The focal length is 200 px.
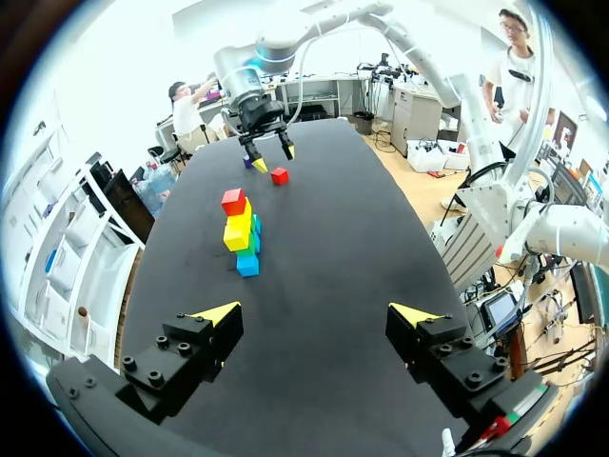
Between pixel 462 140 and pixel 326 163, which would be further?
pixel 462 140

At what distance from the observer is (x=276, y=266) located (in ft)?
1.139

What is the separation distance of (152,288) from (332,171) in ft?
1.740

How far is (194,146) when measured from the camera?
1.705 m

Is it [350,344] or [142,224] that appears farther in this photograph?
[142,224]

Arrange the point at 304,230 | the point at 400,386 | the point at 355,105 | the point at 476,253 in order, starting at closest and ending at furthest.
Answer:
1. the point at 400,386
2. the point at 304,230
3. the point at 476,253
4. the point at 355,105

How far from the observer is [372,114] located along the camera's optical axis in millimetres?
2194

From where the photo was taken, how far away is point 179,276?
34.4 centimetres

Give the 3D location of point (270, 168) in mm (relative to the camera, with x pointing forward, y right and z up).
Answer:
(553, -125, 189)

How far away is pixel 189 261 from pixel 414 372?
0.432 metres

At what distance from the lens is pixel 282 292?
0.314m

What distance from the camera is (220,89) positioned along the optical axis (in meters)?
1.963

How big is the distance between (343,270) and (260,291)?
143mm

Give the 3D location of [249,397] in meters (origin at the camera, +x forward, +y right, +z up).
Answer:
(0.205, -0.092, -0.237)

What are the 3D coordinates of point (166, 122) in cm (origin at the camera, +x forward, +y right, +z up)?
(188.8, -201.9, 152.4)

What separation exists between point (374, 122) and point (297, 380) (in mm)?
2901

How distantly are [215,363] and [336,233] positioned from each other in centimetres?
33.3

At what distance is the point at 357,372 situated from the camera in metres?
0.224

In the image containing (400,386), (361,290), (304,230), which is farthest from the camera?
(304,230)

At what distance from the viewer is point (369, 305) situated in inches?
11.33

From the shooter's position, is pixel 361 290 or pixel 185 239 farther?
pixel 185 239

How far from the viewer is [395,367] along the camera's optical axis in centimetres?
21.9

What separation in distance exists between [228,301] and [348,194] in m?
0.335
